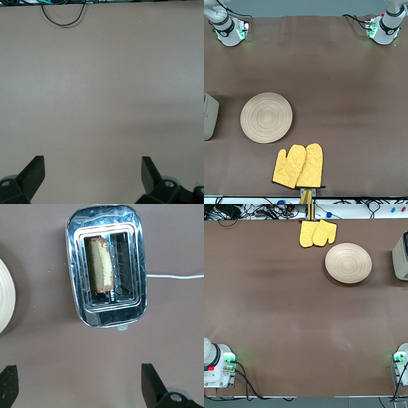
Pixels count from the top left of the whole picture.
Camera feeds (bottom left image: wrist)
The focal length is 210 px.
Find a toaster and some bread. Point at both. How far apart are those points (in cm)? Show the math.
Toaster: pixel (106, 315), depth ≈ 43.9 cm
Bread: pixel (100, 267), depth ≈ 39.7 cm
Offset in the image plane ≈ 9.8 cm
Depth offset = 43.9 - 39.7 = 4.2 cm
Total distance = sqrt(offset in the image plane^2 + depth offset^2) = sqrt(9.8^2 + 4.2^2) = 10.7 cm
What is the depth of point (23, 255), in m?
0.574
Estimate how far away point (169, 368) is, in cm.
68.7
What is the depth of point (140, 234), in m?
0.417
